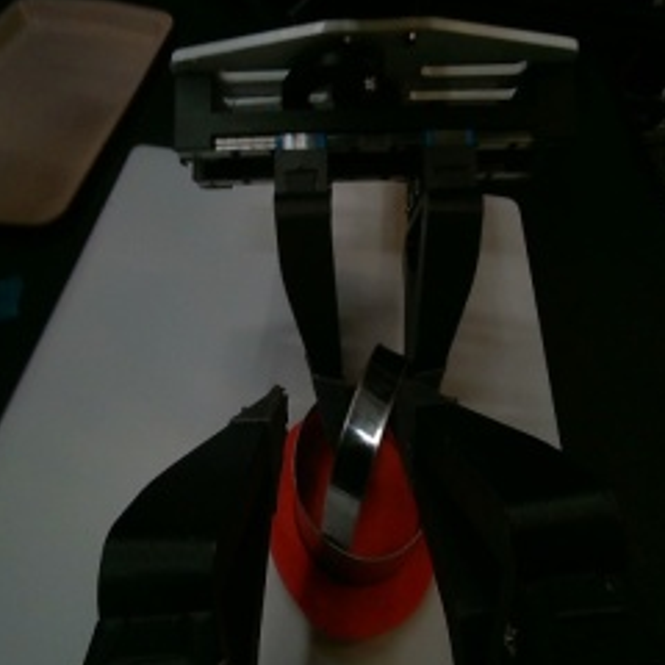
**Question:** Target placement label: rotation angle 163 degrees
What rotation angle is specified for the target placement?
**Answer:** 163 degrees

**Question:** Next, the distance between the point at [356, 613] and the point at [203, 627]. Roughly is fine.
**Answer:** 10 cm

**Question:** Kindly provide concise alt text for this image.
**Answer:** Dark gripper fingers surround a shiny metal band and a round red object above a pale surface.

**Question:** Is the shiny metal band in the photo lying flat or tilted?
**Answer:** The shiny metal band is tilted at an angle.

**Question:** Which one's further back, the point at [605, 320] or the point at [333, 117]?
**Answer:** The point at [605, 320]

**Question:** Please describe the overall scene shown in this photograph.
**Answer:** In a dimly lit setting, black gripper fingers reach in from the top and bottom of the view around a shiny metal band and a round red object. A pale, flat surface lies beneath them, and part of a brownish, round-cornered object is visible at the upper left against a dark background.

